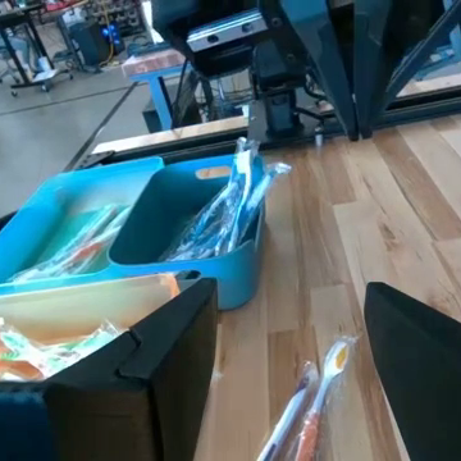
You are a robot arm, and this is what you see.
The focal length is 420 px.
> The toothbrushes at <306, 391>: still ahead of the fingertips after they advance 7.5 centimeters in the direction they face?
yes
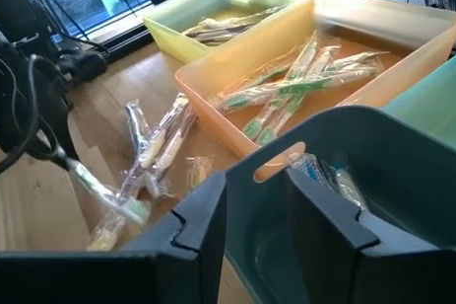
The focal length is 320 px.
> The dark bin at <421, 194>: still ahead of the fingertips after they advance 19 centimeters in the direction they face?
no
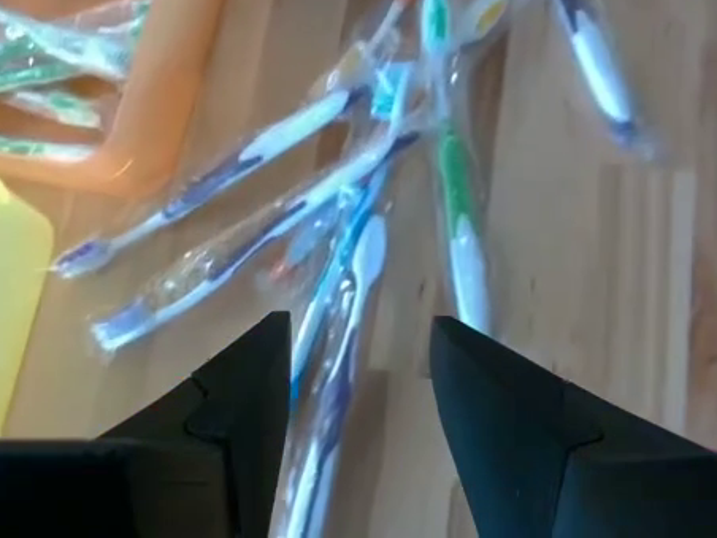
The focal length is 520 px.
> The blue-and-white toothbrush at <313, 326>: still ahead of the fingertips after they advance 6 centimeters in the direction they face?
yes
